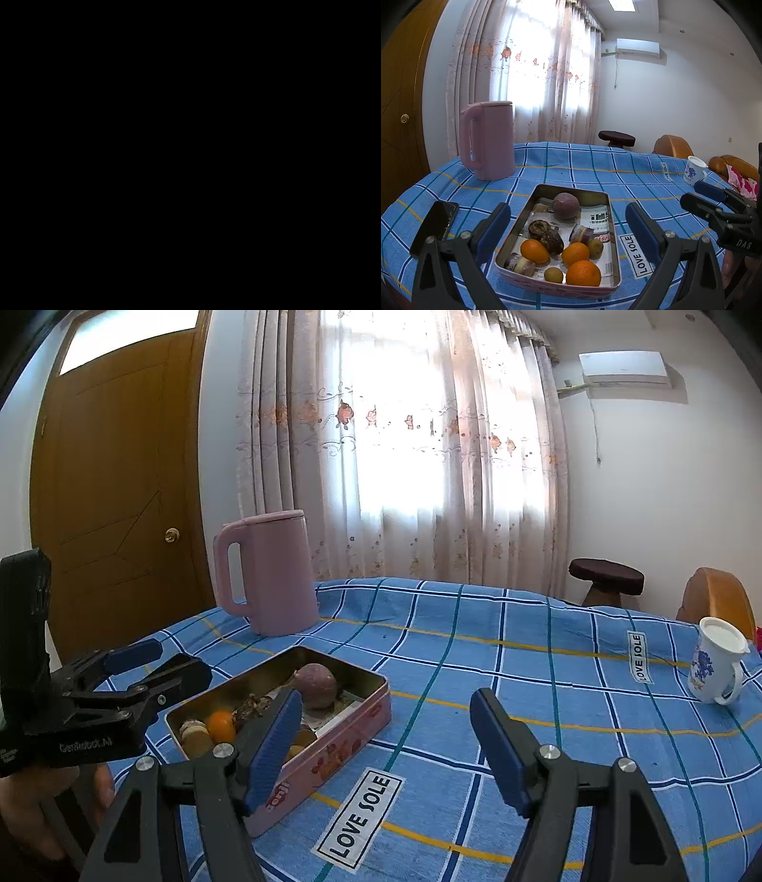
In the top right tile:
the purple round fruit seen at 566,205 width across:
5.0 centimetres
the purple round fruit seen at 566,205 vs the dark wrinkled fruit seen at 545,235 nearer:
the dark wrinkled fruit
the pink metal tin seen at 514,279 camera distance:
12.0 centimetres
